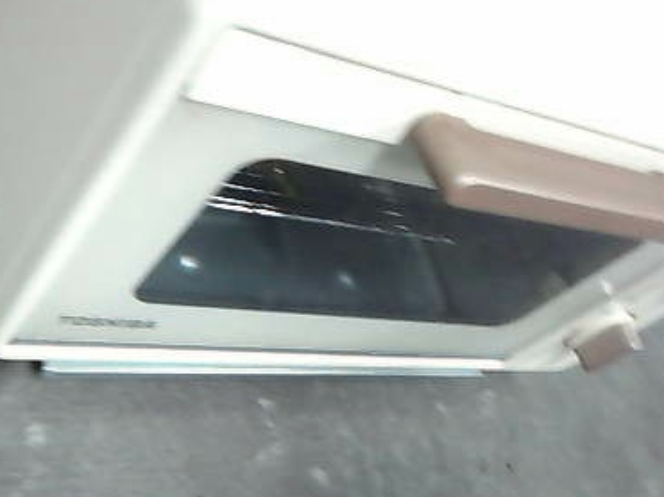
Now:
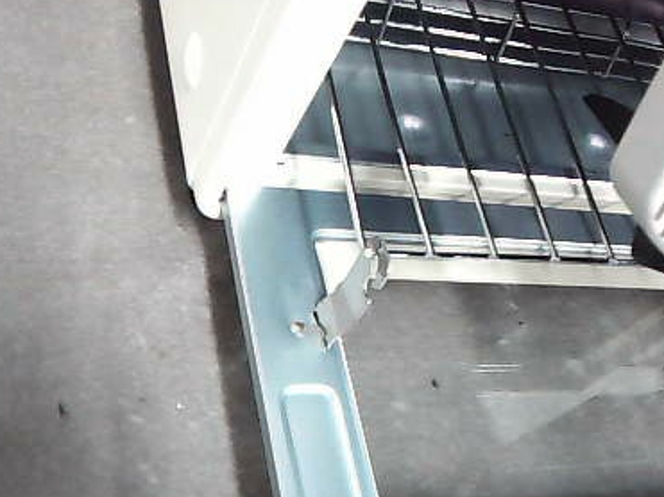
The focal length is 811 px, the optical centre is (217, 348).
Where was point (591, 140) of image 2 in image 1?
[335, 279]
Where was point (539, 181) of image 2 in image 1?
[290, 325]
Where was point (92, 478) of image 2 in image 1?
out of view
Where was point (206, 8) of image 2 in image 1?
out of view
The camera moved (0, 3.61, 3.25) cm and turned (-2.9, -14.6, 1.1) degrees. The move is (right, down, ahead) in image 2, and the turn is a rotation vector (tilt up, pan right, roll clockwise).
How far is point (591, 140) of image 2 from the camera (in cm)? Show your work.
Same point in image 1: (335, 279)
Lens distortion: small
Without the rotation = (335, 279) rotated by (2.9, 14.6, -1.1) degrees = (559, 226)
Shift in y = 226 − 140 = 86 px
Pixels from centre = 226 − 348 = -122 px
Depth = (focal length × move down − pixels from centre × move ahead) / shift = (811 × 3.61 − (-122) × 3.25) / 86 = (2927.71 − (-396.5)) / 86 = 3324.21 / 86 = 38.7 cm
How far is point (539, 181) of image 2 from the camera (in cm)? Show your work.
Same point in image 1: (290, 325)
Lens distortion: small
Without the rotation = (290, 325) rotated by (2.9, 14.6, -1.1) degrees = (508, 277)
Shift in y = 277 − 181 = 96 px
Pixels from centre = 277 − 348 = -71 px
Depth = (focal length × move down − pixels from centre × move ahead) / shift = (811 × 3.61 − (-71) × 3.25) / 96 = (2927.71 − (-230.75)) / 96 = 3158.46 / 96 = 32.9 cm
